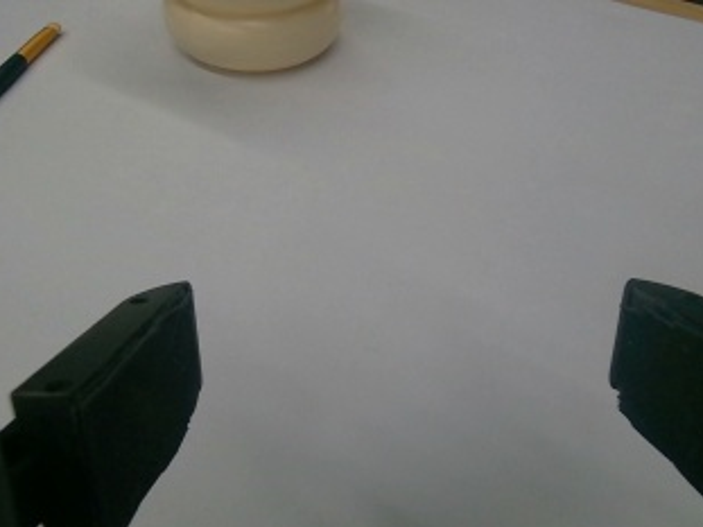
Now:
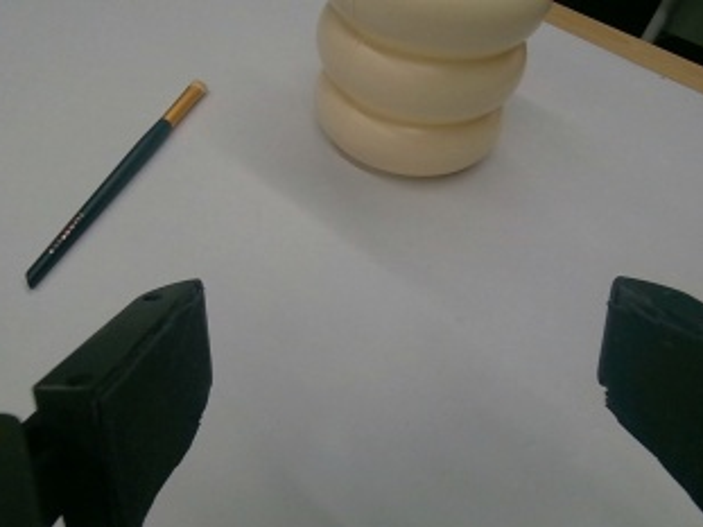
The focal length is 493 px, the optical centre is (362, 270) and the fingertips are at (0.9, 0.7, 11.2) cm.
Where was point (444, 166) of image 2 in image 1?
[294, 56]
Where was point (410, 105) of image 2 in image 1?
out of view
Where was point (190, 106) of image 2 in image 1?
[46, 43]
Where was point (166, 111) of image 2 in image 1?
[20, 48]
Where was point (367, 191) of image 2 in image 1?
[226, 90]
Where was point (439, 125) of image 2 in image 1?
[279, 12]
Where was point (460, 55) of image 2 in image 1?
out of view
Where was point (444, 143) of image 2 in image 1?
[288, 31]
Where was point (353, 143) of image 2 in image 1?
[202, 48]
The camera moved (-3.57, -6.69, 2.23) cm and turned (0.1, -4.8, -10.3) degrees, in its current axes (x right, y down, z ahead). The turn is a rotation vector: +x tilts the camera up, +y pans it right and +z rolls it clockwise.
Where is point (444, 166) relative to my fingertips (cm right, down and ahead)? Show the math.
In image 1: (294, 56)
Lens distortion: small
With the camera's turn undone = (294, 56) rotated by (-0.1, 4.8, 10.3) degrees = (374, 53)
Disparity in y = 53 - 166 = -113 px
Pixels from centre = 53 - 270 = -217 px
Depth = (focal length * move down - pixels from centre * move ahead) / disparity = (493 * (-6.69) - (-217) * 2.23) / (-113) = (-3298.17 - (-483.91)) / (-113) = -2814.26 / (-113) = 24.9 cm
Right of the camera = (x - centre x) * depth / focal length = (444 - 362) * 24.9 / 493 = 4.1 cm
Down from the camera = (y - centre y) * depth / focal length = (166 - 270) * 24.9 / 493 = -5.3 cm
Offset = (right, down, depth) - fingertips = (4.1, -5.3, 24.9) - (0.9, 0.7, 11.2) = (3.2, -6.0, 13.7) cm
Between the fingers? no
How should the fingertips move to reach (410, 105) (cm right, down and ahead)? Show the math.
In image 1: out of view, so can't triangulate
Depth ≈ 21.6 cm
Right of the camera = (x - centre x) * depth / focal length = (410 - 362) * 21.6 / 493 = 2.1 cm
Down from the camera = (y - centre y) * depth / focal length = (105 - 270) * 21.6 / 493 = -7.2 cm
Offset = (right, down, depth) - fingertips = (2.1, -7.2, 21.6) - (0.9, 0.7, 11.2) = (1.2, -7.9, 10.4) cm
Between the fingers? no
